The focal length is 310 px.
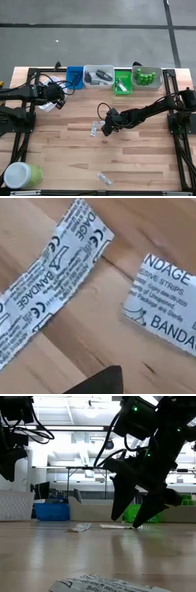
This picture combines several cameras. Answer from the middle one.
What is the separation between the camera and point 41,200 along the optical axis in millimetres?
168

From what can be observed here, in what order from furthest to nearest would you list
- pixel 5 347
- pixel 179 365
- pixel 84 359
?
pixel 5 347, pixel 84 359, pixel 179 365

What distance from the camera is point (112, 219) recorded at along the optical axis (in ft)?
0.479

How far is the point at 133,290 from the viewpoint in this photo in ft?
0.440

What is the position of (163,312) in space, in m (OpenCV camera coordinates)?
(0.027, 0.007, 0.126)

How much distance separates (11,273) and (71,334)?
1.84 inches

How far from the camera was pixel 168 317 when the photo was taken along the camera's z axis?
12.5 centimetres

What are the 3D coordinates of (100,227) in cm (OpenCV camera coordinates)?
(0.2, -3.1, 14.7)

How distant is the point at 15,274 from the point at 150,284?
0.073m

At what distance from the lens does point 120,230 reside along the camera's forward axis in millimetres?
143

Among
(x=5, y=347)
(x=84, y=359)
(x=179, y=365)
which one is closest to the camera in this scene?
(x=179, y=365)

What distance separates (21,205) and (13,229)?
0.51 inches

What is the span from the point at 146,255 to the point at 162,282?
0.047ft

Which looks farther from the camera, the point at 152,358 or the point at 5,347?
the point at 5,347

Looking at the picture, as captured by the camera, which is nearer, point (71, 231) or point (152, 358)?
point (152, 358)

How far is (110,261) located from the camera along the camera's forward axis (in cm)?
14.3

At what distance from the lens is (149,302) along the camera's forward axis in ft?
0.425

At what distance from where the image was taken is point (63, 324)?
0.151 meters

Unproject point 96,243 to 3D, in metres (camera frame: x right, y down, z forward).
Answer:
(0.000, -0.024, 0.147)

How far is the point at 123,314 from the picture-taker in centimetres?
13.6

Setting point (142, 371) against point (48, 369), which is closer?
point (142, 371)
